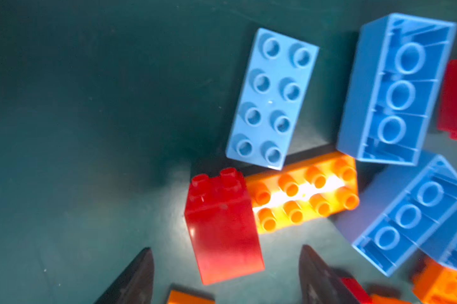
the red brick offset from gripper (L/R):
left 0.2 centimeters
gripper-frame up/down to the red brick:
up 0.4 centimeters
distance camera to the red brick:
9.8 centimeters
